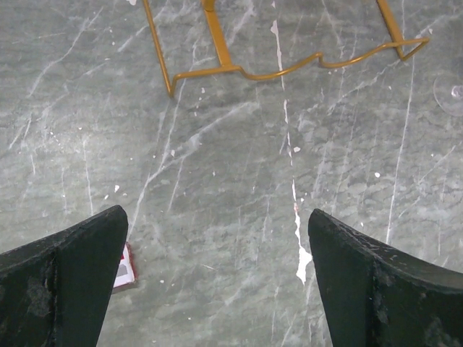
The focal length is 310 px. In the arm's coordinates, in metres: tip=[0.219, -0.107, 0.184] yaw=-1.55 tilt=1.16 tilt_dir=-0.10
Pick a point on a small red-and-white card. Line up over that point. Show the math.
Small red-and-white card: at (127, 274)
Where the gripper would land: (177, 235)
Gap right in the image ~ -0.045 m
Gap up in the image ~ -0.036 m
Image right, in the arm's axes = (cos(yaw), sin(yaw)) = (cos(-1.55), sin(-1.55)) = (0.021, -1.000)
Image up, in the arm's axes = (-sin(yaw), cos(yaw)) = (1.000, 0.021)
Move = gap right * image right + gap up * image up = -0.045 * (0.021, -1.000) + (-0.036) * (1.000, 0.021) = (-0.037, 0.044) m
New position = tip + move = (0.219, -0.107) + (-0.037, 0.044) = (0.182, -0.063) m
Length of the move = sqrt((-0.037)**2 + 0.044**2) = 0.057 m
Already lined up (within 0.02 m)? 0.057 >= 0.02, so no
